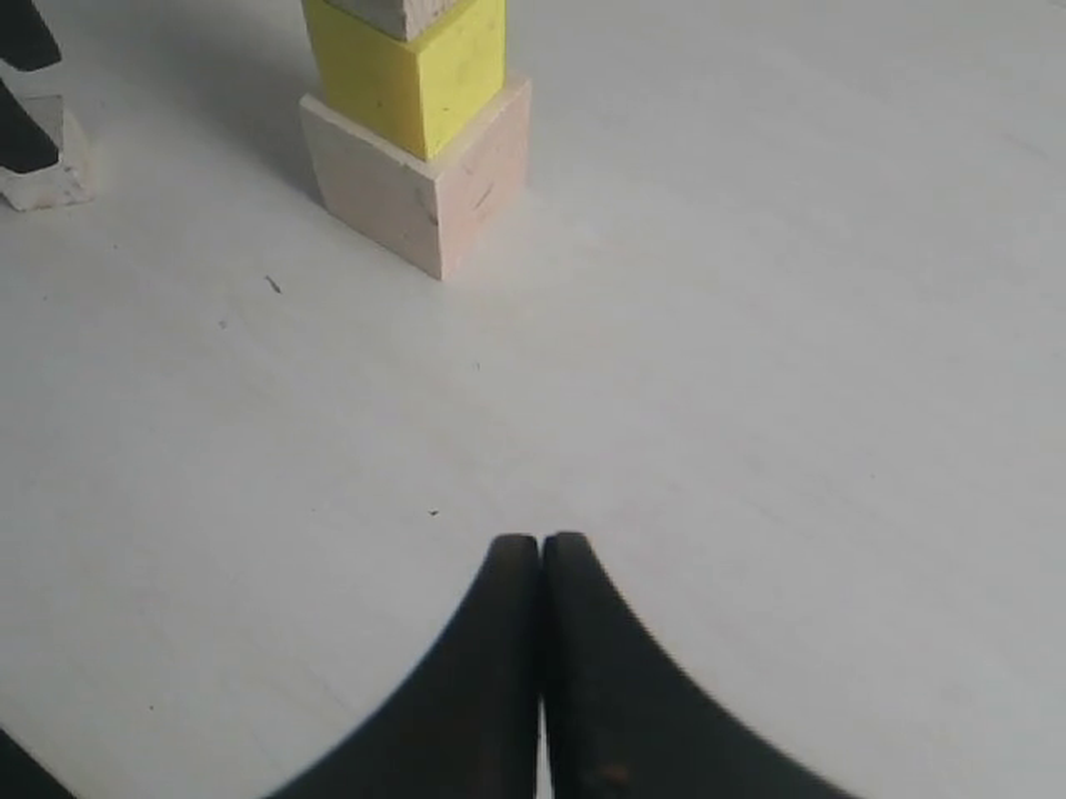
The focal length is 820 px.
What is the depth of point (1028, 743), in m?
0.340
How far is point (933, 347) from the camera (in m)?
0.431
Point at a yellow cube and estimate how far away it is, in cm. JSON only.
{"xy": [417, 92], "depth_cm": 33.1}
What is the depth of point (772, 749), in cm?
6.9
